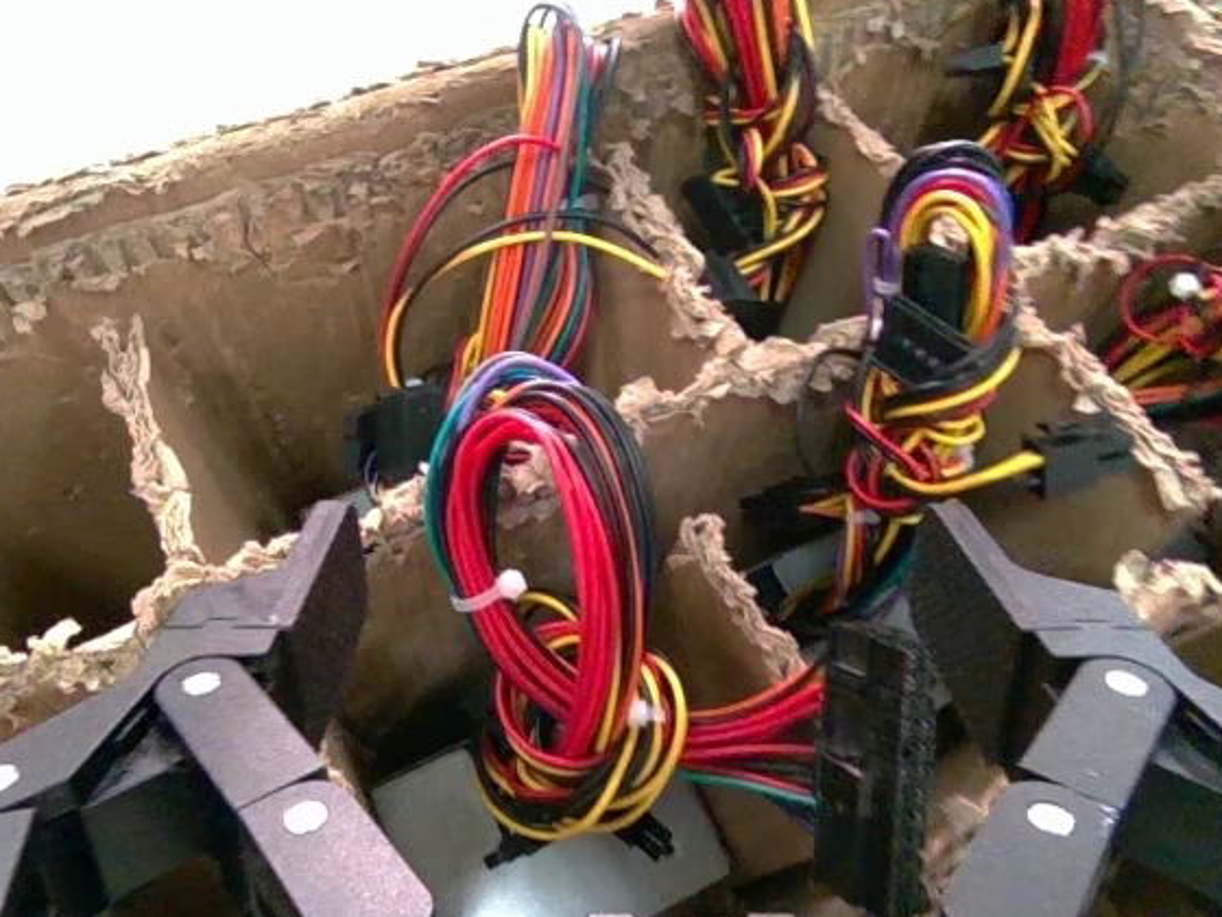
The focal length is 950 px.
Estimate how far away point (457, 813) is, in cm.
25.8
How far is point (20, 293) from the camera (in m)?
0.224
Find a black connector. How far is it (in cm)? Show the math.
Position in the image: (1087, 446)
Edges: (1046, 460), (1131, 443)
Size in the image = √((1131 - 1046)² + (460 - 443)²) = 87 px
Real size ≈ 1.8 cm
Distance = focal length × real size / size in the image = 950 × 1.8 / 87 = 19.7 cm
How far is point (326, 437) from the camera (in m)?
0.307
